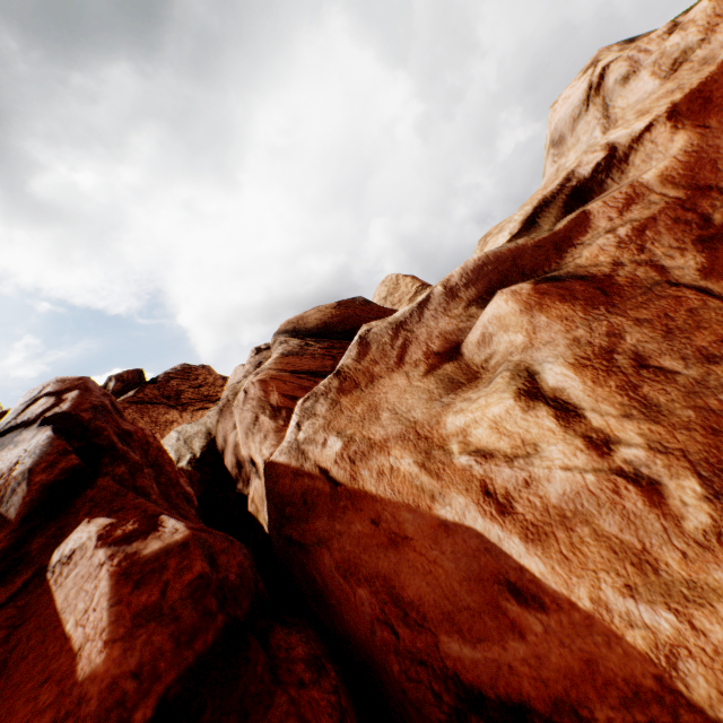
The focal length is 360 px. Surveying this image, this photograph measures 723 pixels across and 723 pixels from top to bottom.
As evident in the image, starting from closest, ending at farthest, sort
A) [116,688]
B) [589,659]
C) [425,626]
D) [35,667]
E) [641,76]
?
[116,688], [35,667], [589,659], [425,626], [641,76]

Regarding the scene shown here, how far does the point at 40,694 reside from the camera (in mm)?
2521

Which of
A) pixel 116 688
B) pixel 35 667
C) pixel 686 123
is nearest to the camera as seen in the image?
pixel 116 688

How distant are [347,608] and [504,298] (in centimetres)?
490

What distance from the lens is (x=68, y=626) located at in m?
2.88

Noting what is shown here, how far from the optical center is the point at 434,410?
5.80 meters

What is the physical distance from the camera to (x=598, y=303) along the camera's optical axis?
198 inches

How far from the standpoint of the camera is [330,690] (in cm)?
353

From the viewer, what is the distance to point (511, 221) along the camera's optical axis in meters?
7.16

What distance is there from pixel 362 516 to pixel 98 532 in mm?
3117

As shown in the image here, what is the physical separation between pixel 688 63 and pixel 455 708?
8905 millimetres

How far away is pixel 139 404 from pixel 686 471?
3838cm

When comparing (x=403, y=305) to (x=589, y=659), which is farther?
(x=403, y=305)

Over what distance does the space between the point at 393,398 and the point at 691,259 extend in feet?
15.3

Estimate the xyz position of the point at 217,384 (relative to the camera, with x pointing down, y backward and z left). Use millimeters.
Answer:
(2659, -41500, 16535)

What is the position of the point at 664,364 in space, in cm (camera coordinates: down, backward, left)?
(3, -435, -365)

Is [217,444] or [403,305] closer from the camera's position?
[217,444]

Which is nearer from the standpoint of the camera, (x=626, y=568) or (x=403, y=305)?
(x=626, y=568)

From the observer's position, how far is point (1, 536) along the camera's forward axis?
3873 mm

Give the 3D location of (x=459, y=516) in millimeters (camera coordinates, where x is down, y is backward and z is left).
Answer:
(1989, -4629, -1251)

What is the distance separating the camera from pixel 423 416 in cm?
579

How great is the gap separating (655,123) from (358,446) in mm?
6564

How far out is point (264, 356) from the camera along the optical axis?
57.9 ft
